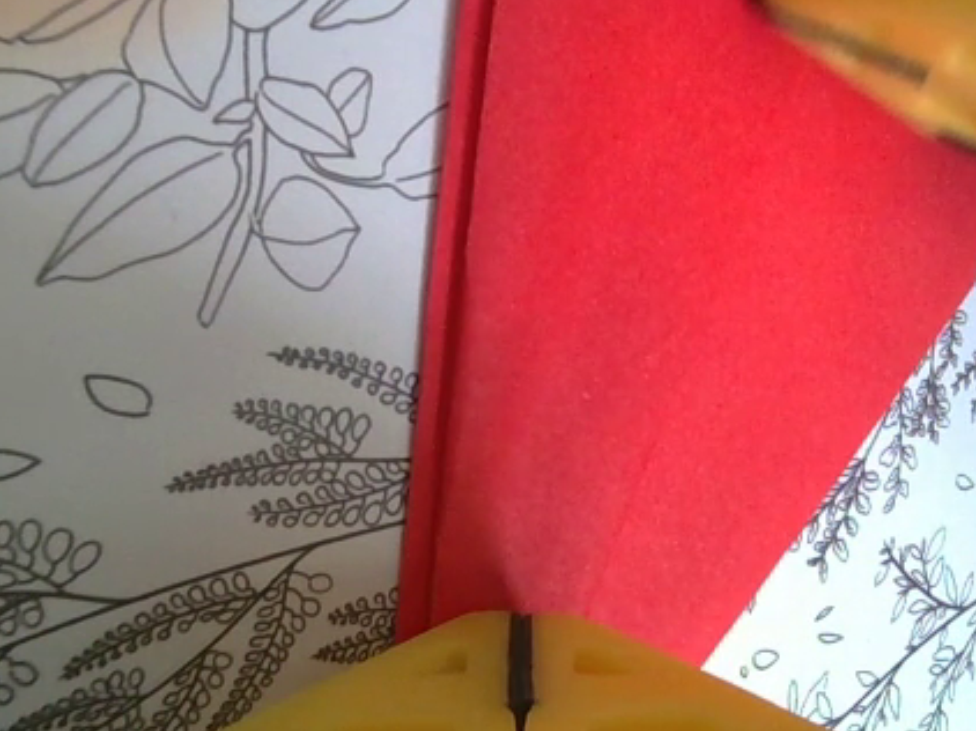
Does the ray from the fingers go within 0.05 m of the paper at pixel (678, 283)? yes
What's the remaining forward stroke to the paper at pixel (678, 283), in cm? roughly 2.5 cm
